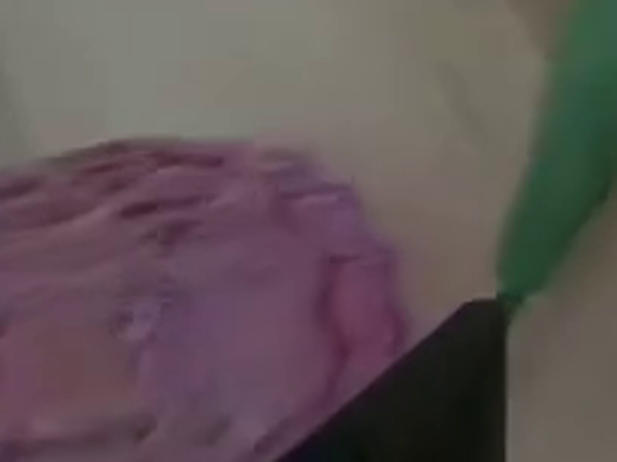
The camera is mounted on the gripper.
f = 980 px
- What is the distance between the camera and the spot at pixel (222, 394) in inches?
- about 6.8 inches
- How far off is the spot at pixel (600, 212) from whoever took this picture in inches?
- about 5.8 inches
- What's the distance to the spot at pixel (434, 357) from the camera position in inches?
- about 3.4 inches
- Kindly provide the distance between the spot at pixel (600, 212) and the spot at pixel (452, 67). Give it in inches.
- about 1.4 inches
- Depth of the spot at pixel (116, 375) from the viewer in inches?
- about 6.7 inches
